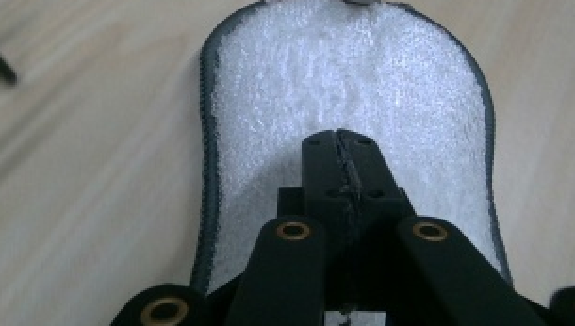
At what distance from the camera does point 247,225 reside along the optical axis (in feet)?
0.340

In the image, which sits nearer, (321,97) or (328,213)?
(328,213)

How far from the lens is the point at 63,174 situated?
125 mm

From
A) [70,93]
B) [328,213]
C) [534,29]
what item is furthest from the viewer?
[534,29]

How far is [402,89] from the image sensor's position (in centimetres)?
13.5

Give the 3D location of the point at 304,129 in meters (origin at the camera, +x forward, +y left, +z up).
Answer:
(0.123, -0.005, 0.010)

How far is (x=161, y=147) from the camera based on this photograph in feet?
0.429

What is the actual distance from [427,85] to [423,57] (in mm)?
13

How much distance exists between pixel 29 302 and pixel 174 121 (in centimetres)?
6.4

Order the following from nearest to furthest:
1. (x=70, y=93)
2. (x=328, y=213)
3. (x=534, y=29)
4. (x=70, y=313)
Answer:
1. (x=328, y=213)
2. (x=70, y=313)
3. (x=70, y=93)
4. (x=534, y=29)

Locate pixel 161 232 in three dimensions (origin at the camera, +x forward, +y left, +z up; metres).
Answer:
(0.122, 0.037, -0.020)

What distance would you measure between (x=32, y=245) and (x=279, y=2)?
11.1 centimetres

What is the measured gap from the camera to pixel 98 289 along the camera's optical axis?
115 mm

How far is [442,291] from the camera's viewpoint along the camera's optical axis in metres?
0.057

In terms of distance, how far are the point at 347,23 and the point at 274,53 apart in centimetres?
3.2

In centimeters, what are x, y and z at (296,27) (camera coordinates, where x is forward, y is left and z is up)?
(14.2, -0.3, 4.8)

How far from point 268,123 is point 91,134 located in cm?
5.7

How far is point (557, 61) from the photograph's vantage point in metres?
0.161

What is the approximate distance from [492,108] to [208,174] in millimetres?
100

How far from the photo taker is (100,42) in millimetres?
142

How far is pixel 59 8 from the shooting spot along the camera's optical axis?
5.70 inches

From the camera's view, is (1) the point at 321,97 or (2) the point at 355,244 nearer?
(2) the point at 355,244

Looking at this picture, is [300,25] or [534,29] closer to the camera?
[300,25]
